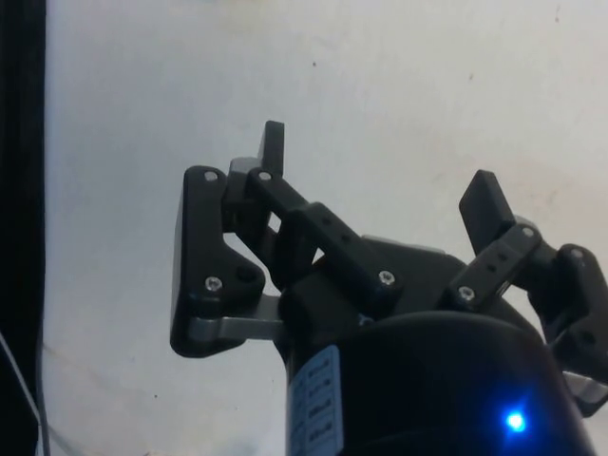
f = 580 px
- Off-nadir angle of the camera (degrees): 35 deg
